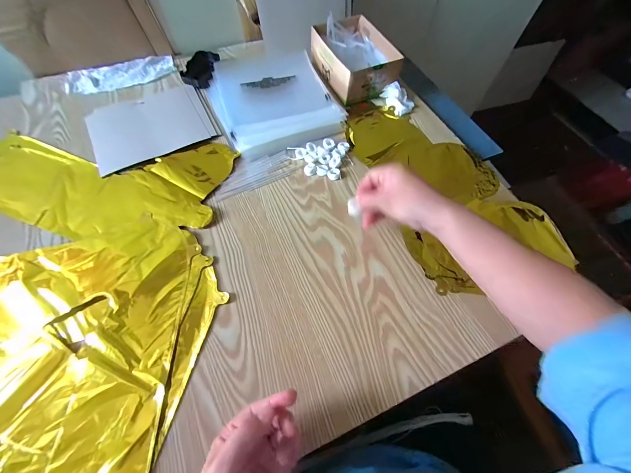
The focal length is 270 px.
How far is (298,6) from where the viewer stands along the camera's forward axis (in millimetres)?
602

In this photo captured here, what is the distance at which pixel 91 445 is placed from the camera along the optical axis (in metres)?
0.287

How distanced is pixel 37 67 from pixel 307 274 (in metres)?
0.733

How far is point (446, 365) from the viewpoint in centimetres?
33.3

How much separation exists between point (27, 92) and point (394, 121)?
2.510ft

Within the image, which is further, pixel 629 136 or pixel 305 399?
pixel 629 136

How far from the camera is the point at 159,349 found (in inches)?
13.09

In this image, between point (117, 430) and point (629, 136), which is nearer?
point (117, 430)

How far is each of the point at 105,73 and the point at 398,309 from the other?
30.30 inches

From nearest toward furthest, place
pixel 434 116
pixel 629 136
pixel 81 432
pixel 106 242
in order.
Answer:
1. pixel 81 432
2. pixel 106 242
3. pixel 434 116
4. pixel 629 136

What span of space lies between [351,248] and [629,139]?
199.5cm

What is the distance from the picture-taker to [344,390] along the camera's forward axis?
31.8 cm

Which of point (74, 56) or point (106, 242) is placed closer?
point (106, 242)

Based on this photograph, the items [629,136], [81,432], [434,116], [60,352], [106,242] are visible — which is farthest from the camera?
[629,136]

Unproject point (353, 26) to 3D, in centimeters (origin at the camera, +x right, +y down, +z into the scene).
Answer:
(8.6, -47.8, 61.5)

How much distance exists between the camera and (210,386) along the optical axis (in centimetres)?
31.8

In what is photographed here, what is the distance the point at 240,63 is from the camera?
0.599m

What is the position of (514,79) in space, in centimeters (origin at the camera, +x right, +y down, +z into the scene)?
(89.8, -70.7, 121.3)

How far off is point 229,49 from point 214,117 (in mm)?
258

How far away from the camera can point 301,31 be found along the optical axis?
24.54 inches

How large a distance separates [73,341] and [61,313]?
1.70 inches

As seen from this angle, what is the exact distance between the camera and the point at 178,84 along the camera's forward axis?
58.5 cm

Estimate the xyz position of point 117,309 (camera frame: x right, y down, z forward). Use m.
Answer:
(-0.261, 0.096, 0.355)
